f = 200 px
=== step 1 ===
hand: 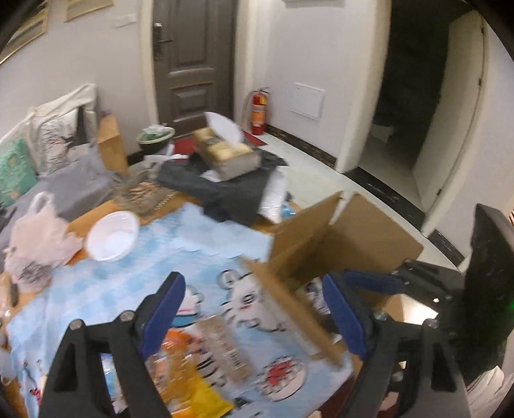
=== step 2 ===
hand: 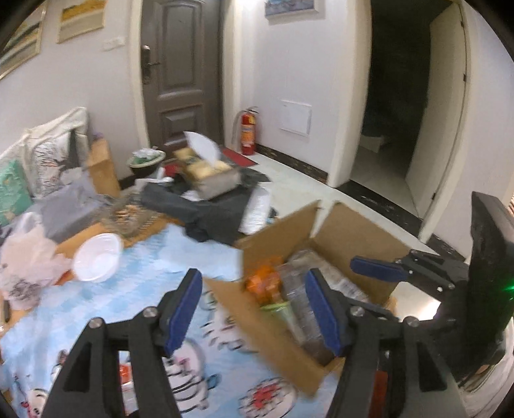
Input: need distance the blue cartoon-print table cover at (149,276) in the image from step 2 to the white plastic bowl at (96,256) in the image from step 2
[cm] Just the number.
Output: 16.9
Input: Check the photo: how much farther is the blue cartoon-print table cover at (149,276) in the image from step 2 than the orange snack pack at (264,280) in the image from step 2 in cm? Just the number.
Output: 11.1
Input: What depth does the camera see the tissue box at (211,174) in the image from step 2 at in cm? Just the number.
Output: 40.8
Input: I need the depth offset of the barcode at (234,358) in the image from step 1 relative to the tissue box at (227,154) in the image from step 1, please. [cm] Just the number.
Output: -16.9
